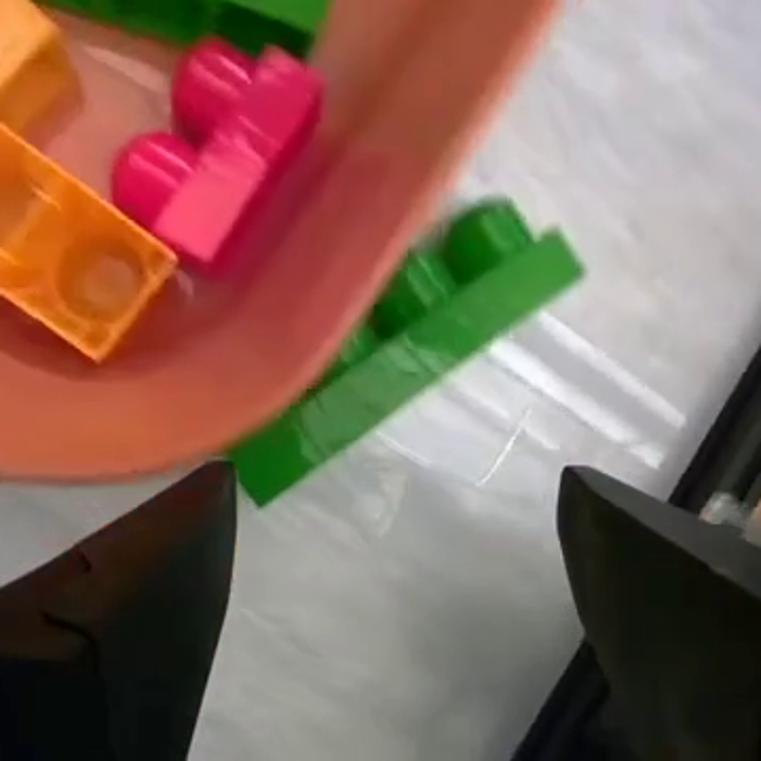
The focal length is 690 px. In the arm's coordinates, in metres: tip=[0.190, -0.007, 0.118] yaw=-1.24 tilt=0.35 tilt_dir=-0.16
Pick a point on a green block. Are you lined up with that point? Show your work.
Green block: pixel (370, 383)
Going straight down, the gripper lands at: (319, 423)
Error right in the image ≈ 0.017 m
Error up in the image ≈ 0.012 m
Image right, in the arm's axes = (cos(yaw), sin(yaw)) = (cos(-1.24), sin(-1.24)) = (0.325, -0.946)
Image up, in the arm's axes = (-sin(yaw), cos(yaw)) = (0.946, 0.325)
Move = error right · image right + error up · image up = 0.017 · (0.325, -0.946) + 0.012 · (0.946, 0.325) = (0.017, -0.012) m
Goal = tip + move = (0.190, -0.007) + (0.017, -0.012) = (0.207, -0.019) m
Distance to move = √(0.017² + (-0.012)²) = 0.021 m
Lined up (within 0.02 m)? 0.021 ≥ 0.02, so no
